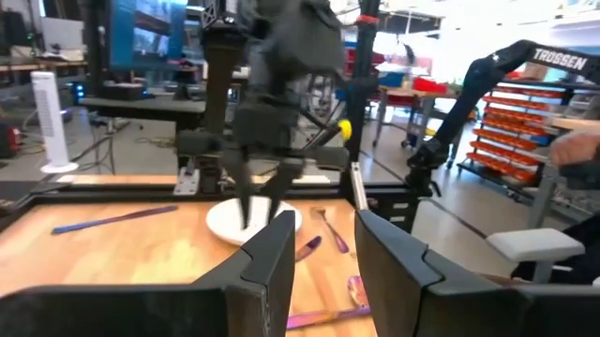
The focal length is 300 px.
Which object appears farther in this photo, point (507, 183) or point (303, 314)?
point (507, 183)

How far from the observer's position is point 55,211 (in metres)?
0.632

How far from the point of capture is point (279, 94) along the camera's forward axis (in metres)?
0.318

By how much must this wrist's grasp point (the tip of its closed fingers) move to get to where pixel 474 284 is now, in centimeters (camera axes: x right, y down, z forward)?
(2.3, 0.2, -5.2)

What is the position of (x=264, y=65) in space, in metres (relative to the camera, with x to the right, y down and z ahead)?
(-0.038, -0.106, 0.305)

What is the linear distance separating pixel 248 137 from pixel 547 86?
362.2cm

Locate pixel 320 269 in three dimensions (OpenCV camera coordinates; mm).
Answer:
(31, 171, 531)

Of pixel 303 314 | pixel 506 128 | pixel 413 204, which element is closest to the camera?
pixel 303 314

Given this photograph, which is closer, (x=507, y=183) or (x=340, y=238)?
(x=340, y=238)

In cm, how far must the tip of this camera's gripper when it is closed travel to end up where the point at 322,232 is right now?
55.4

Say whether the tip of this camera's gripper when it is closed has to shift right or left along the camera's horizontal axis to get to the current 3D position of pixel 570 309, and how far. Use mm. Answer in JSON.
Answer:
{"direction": "right", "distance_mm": 22}

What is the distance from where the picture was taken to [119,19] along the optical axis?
42.18 inches

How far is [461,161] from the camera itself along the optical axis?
12.934 ft

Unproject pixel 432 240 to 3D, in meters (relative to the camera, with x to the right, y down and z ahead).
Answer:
(0.967, 0.510, 2.250)

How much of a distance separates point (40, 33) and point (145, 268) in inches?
223.33

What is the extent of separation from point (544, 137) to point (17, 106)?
6243 mm

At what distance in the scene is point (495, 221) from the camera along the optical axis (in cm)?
262.0

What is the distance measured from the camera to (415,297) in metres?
0.066

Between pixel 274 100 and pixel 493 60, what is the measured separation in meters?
0.691

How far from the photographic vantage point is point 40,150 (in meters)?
3.279

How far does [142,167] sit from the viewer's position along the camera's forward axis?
9.934ft

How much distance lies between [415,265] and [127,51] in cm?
138.5

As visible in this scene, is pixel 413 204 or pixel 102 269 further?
pixel 413 204

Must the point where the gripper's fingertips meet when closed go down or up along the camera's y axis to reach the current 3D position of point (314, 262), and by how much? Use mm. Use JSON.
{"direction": "down", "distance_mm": 145}

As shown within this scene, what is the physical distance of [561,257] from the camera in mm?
689

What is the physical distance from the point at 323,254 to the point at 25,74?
5.196 m

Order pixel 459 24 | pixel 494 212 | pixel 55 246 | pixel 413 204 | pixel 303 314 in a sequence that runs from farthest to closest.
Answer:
pixel 459 24
pixel 494 212
pixel 413 204
pixel 55 246
pixel 303 314
